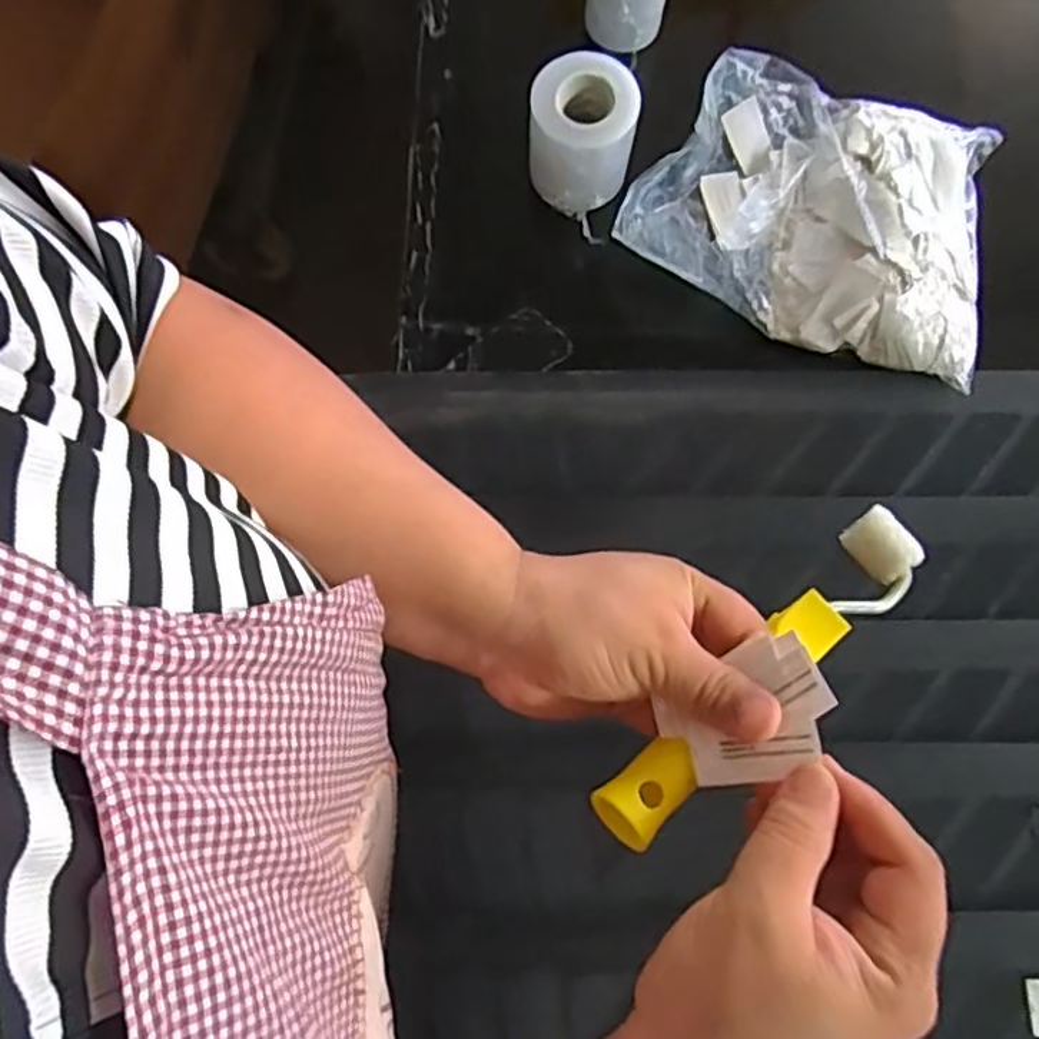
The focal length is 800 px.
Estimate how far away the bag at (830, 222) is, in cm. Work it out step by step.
Endpoints: (616, 212), (978, 332)
Actual size: about 23.6 cm
Apparent size = sqrt((978 - 616)^2 + (332 - 212)^2) = 381 px
Depth = focal length * actual size / apparent size = 800 * 23.6 / 381 = 49.6 cm
